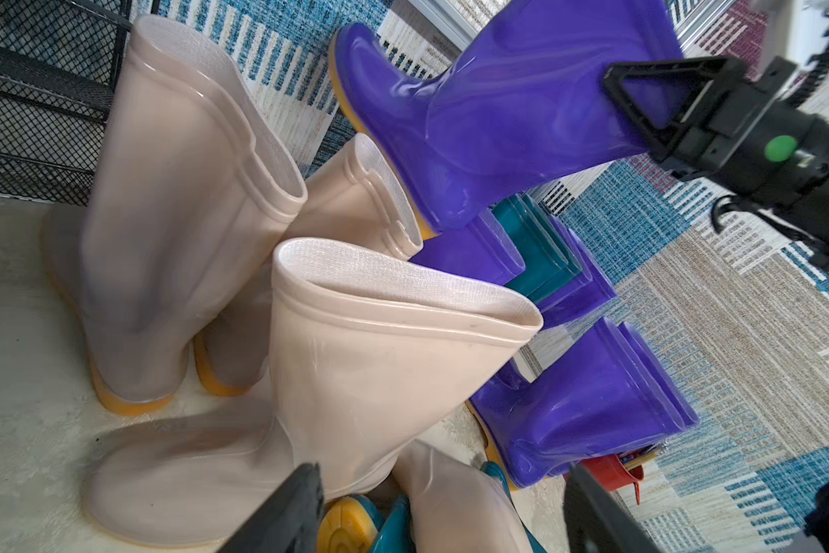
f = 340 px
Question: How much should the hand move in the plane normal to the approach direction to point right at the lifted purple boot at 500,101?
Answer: right by 5.1 centimeters, up by 9.3 centimeters

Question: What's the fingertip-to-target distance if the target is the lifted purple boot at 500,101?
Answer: 30.4 centimeters

